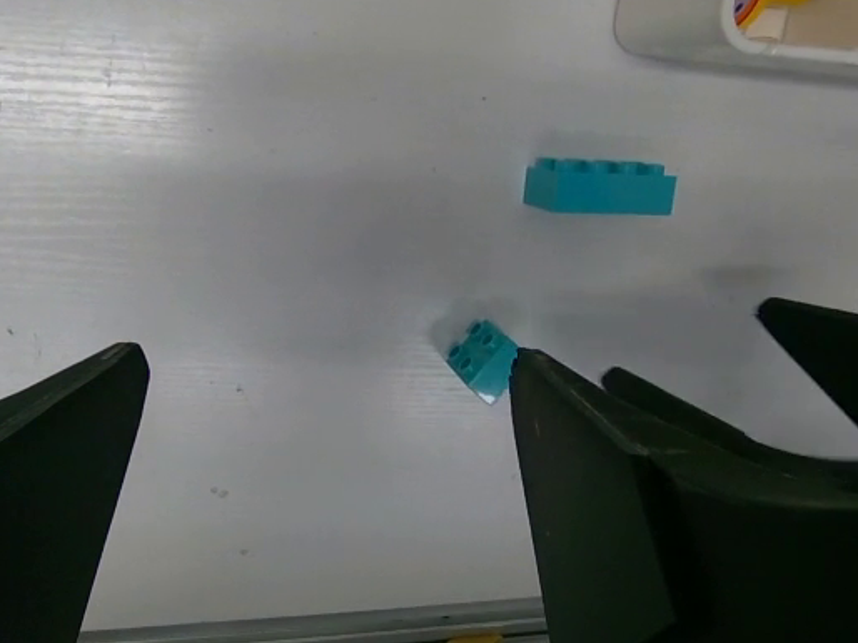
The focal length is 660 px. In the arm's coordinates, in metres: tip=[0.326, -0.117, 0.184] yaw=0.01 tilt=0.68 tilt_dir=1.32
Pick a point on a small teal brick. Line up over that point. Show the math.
Small teal brick: at (561, 186)
Where the gripper would land: (258, 241)
Error right in the picture ≈ 0.137 m
Error up in the picture ≈ 0.028 m
Picture right, in the arm's axes = (cos(yaw), sin(yaw)) = (cos(0.01), sin(0.01)) = (1.000, 0.010)
Picture up, in the arm's axes = (-sin(yaw), cos(yaw)) = (-0.010, 1.000)
Move = error right * picture right + error up * picture up = 0.137 * (1.000, 0.010) + 0.028 * (-0.010, 1.000) = (0.137, 0.029) m
New position = tip + move = (0.326, -0.117) + (0.137, 0.029) = (0.463, -0.088) m
Length of the move = sqrt(0.137^2 + 0.029^2) = 0.140 m
Lined up before moving (within 0.02 m)? 0.140 >= 0.02, so no
